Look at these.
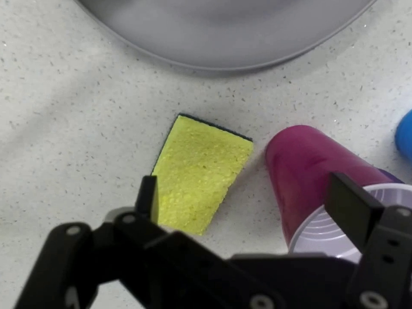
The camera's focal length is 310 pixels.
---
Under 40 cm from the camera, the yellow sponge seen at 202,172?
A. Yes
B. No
A
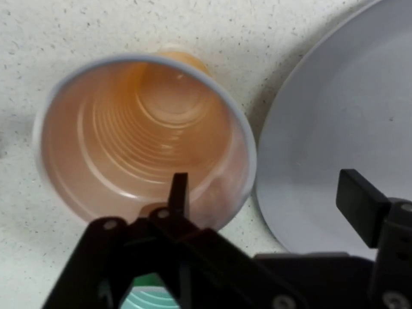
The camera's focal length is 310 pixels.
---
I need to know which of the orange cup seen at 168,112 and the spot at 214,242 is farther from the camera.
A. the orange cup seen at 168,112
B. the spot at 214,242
A
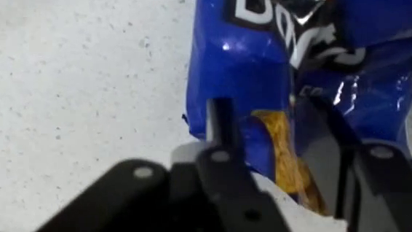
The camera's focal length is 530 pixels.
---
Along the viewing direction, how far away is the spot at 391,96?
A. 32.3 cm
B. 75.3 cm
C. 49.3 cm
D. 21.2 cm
D
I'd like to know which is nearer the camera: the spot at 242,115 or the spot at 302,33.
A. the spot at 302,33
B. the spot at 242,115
A
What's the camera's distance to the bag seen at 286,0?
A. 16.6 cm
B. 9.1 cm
A
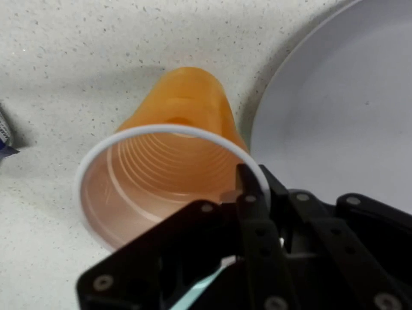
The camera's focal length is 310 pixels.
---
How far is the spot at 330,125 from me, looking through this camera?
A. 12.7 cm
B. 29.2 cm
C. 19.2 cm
B
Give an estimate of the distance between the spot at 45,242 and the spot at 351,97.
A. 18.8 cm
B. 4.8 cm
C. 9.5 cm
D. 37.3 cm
D
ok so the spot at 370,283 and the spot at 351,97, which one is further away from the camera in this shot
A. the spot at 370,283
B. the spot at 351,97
B
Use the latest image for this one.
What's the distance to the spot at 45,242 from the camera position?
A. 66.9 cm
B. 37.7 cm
B
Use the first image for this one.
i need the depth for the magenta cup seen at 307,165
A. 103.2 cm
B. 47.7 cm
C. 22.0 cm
C
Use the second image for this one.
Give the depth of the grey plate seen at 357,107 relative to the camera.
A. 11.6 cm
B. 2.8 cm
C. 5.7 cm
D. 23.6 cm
D
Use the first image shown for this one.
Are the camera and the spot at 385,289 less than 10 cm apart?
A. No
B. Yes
B
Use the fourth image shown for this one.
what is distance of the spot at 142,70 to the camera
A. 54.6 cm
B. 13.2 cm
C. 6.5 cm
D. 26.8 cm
D
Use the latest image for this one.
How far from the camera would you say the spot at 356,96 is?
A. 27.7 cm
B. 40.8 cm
A
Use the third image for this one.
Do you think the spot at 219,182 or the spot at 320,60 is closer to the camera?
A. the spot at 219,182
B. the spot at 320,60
A
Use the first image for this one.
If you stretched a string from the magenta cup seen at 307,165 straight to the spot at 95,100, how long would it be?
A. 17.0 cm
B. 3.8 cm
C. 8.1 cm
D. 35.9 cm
A
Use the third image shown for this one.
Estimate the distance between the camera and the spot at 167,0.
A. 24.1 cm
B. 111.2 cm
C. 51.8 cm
A
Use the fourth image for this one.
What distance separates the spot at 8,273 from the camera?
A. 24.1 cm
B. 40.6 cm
B
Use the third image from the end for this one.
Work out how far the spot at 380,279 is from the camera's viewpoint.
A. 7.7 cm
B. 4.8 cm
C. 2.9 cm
A
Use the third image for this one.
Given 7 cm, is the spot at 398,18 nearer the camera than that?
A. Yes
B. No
B
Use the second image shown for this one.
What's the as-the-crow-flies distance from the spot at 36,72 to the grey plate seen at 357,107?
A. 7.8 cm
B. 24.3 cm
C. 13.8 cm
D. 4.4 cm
B
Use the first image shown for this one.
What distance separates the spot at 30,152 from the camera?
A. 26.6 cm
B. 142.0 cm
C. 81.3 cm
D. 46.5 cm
A
